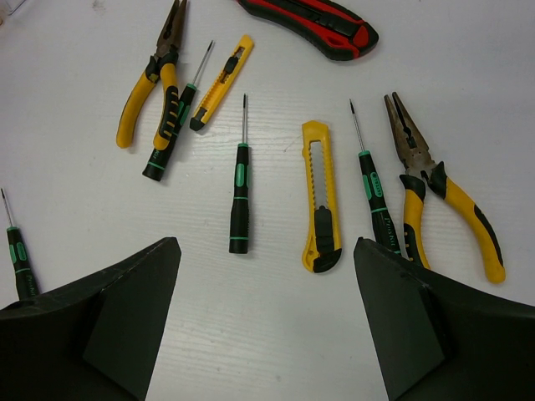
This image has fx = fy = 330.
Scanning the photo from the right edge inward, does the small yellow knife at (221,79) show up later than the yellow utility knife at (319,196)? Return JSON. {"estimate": "yes"}
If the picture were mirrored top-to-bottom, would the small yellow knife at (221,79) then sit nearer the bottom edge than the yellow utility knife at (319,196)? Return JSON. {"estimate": "yes"}
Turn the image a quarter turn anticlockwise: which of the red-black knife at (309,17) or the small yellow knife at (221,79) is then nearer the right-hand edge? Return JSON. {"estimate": "the small yellow knife"}
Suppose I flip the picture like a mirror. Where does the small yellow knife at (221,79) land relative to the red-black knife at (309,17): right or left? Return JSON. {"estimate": "right"}
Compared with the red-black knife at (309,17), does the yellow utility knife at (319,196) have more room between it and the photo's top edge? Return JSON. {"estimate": "yes"}
